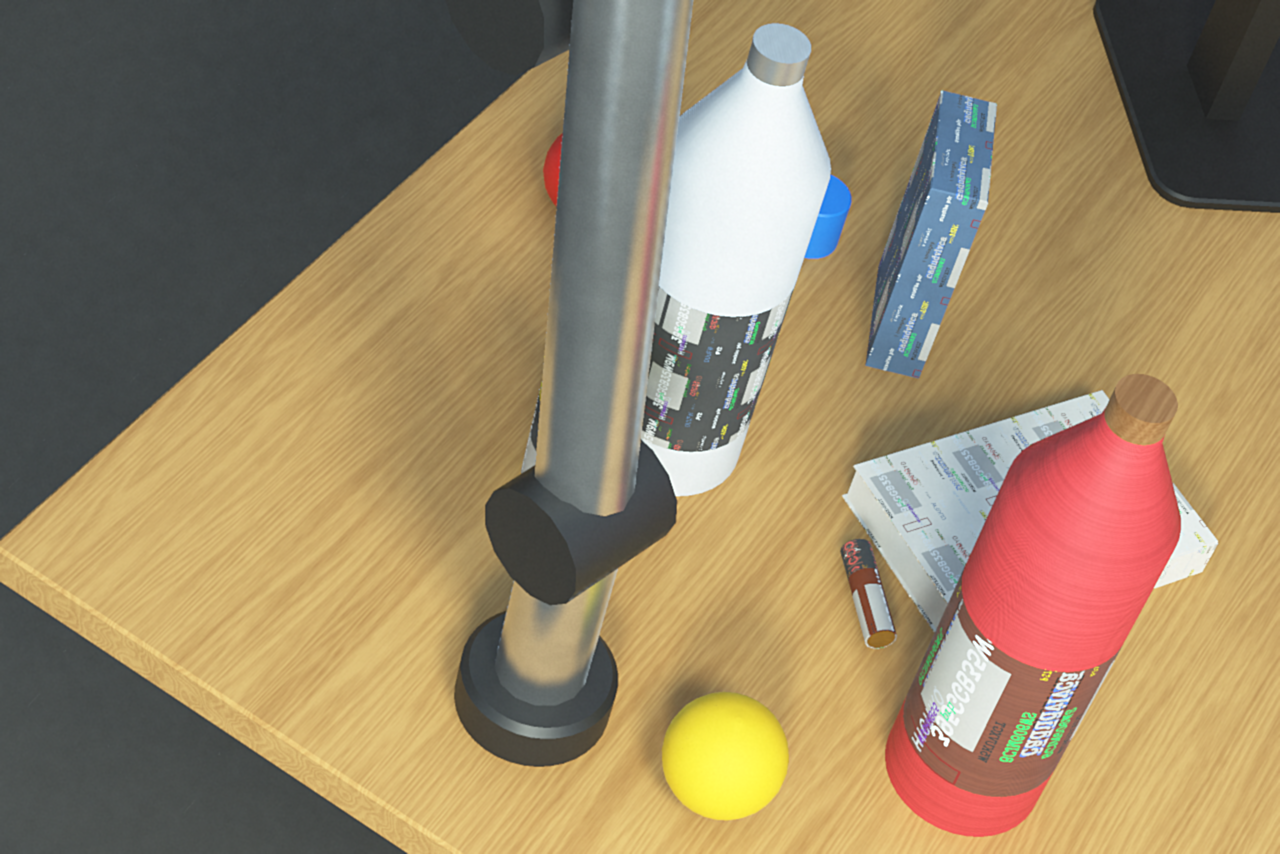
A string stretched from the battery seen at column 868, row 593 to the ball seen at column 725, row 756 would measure 0.2 metres.
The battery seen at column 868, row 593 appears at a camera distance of 1.5 metres.
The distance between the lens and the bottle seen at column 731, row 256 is 1.4 metres.
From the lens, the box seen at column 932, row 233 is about 1.5 metres away.
